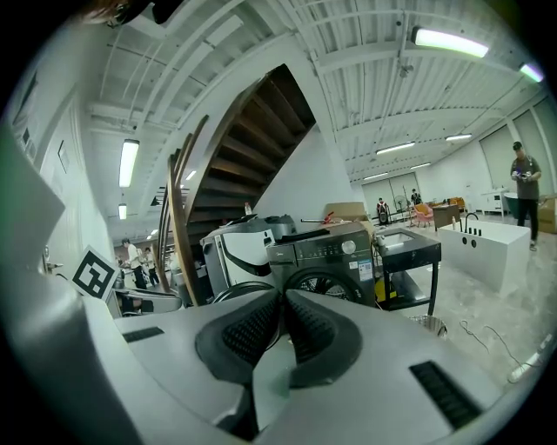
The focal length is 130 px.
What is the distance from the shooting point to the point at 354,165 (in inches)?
159.29

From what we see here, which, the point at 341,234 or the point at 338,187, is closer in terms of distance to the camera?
the point at 341,234

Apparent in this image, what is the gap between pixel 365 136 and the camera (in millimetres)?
2670

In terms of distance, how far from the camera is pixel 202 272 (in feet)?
6.163

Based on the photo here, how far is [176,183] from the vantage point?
5.169 feet

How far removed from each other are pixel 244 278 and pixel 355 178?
537.0cm

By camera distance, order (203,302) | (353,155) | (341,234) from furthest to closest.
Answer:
(353,155), (203,302), (341,234)

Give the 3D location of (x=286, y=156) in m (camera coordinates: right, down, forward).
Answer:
(0.117, -1.236, 2.233)

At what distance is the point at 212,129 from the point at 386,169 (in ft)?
19.581

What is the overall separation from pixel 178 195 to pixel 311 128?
244.0 cm

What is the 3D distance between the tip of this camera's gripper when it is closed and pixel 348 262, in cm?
65.3

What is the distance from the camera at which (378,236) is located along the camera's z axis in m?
1.310

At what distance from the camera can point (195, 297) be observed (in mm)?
1543

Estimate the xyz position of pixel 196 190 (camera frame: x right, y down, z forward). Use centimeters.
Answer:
(-104.2, -41.4, 145.2)

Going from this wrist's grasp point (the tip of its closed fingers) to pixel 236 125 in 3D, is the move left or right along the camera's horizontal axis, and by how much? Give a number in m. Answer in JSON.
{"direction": "left", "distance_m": 0.492}

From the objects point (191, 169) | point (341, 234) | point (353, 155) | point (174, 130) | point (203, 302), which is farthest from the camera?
point (353, 155)

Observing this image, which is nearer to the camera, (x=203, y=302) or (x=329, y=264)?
(x=329, y=264)

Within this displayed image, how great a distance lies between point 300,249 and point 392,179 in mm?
6538

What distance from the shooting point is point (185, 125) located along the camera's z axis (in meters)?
1.216

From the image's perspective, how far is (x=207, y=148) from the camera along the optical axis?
1.294m

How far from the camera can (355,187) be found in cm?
530.2

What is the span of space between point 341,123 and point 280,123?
1538 mm

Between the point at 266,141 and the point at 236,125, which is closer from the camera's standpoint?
the point at 236,125

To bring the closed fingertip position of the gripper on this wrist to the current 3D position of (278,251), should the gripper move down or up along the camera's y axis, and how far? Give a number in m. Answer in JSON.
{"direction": "down", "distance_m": 0.121}

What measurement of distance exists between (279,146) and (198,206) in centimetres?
163.5

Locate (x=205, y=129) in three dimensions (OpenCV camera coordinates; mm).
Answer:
(-967, -1238, 1362)

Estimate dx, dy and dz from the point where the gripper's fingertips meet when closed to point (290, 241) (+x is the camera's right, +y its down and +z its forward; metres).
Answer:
(0.072, 0.059, 0.747)
